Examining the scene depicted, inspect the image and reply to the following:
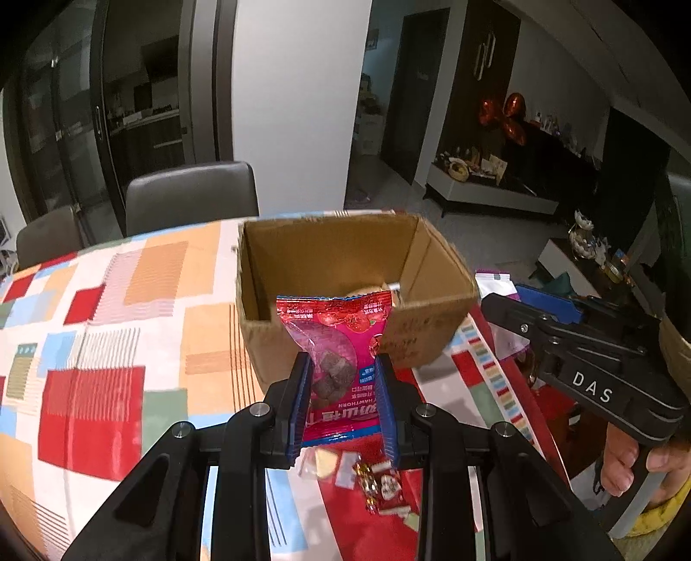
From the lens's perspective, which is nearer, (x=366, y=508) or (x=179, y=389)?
(x=366, y=508)

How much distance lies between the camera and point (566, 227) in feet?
9.351

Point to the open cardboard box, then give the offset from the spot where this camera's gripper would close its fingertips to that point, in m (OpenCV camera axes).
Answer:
[346,246], offset (0.006, -0.096, 0.213)

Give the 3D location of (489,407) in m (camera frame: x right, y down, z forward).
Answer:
(0.211, 0.163, 0.313)

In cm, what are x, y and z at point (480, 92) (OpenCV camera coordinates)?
(125.7, -183.8, 164.8)

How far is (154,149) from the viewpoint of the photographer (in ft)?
7.328

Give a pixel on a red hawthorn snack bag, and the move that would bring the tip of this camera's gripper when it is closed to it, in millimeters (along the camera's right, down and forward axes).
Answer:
[338,340], offset (-1, -13, -8)

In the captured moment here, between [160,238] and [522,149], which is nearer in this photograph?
[160,238]

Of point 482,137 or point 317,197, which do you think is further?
point 482,137

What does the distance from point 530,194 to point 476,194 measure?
0.927 metres

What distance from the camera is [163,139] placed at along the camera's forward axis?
2.193 meters

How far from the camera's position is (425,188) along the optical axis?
96.16 inches

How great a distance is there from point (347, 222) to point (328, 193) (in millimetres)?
1197

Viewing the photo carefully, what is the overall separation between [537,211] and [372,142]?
2.329 m

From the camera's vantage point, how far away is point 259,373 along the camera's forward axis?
0.819 ft

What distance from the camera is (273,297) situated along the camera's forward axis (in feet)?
1.243

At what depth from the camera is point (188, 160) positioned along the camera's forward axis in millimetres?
1230

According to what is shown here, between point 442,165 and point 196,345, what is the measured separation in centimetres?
240.9

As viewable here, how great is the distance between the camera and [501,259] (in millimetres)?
1900
